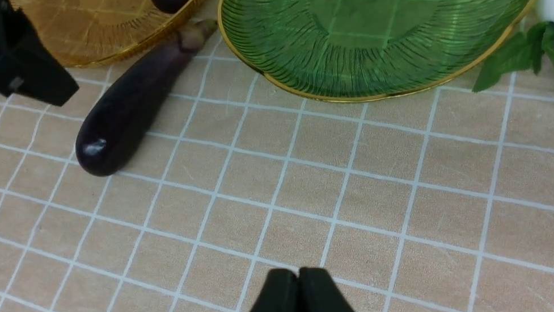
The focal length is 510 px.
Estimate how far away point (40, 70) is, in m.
0.338
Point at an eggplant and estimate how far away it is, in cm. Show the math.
Location: (122, 116)
Edges: (86, 171), (179, 29)
Apparent span = √((179 − 86)² + (171 − 29)²) = 170 px
Real span ≈ 14.2 cm
Depth = focal length × real span ÷ apparent span = 510 × 14.2 ÷ 170 = 42.6 cm
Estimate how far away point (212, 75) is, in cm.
41.7
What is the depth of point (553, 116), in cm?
32.9
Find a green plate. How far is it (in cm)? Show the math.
Location: (356, 29)
Edges: (221, 30), (512, 30)
Apparent span = 512 − 221 = 291 px
Real span ≈ 20.4 cm
Depth = focal length × real span ÷ apparent span = 510 × 20.4 ÷ 291 = 35.8 cm
